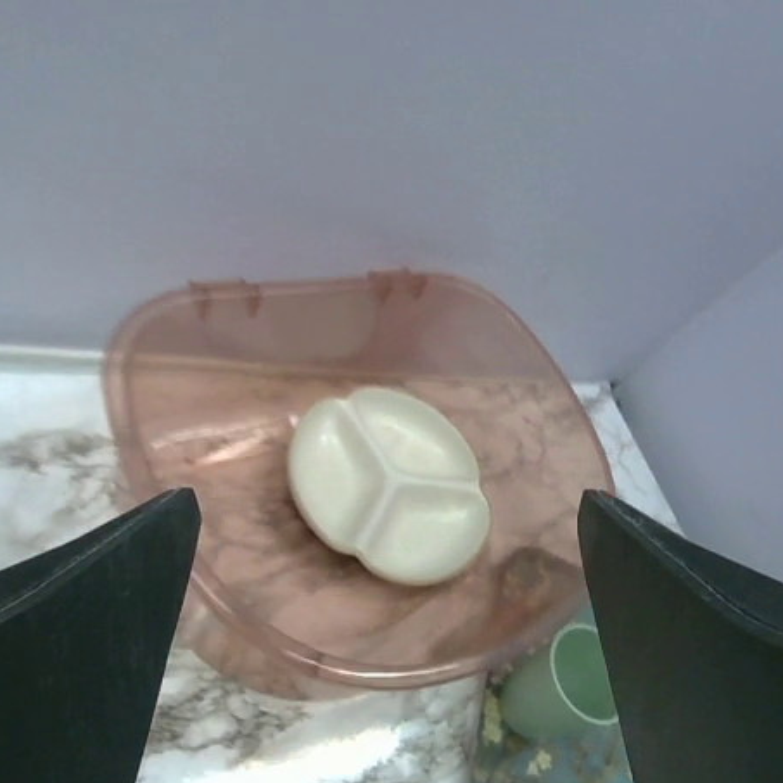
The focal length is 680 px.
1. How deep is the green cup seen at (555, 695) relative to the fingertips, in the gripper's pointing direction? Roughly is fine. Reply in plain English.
Approximately 4 inches.
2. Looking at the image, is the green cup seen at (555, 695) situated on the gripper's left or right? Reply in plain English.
right
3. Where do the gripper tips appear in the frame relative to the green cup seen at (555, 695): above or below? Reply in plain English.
In the frame, the gripper tips are above the green cup seen at (555, 695).
